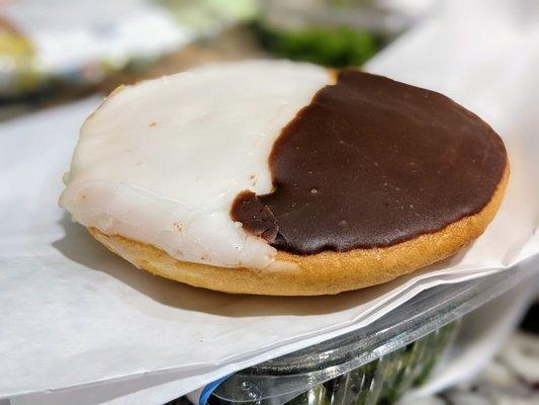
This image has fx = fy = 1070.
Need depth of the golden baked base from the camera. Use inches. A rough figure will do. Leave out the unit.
9
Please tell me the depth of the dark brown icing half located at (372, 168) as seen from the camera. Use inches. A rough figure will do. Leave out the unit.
9
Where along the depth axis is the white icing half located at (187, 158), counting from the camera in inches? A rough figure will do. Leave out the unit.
9
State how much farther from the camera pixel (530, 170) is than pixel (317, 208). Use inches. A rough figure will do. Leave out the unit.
2
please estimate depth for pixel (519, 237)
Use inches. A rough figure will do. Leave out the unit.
10
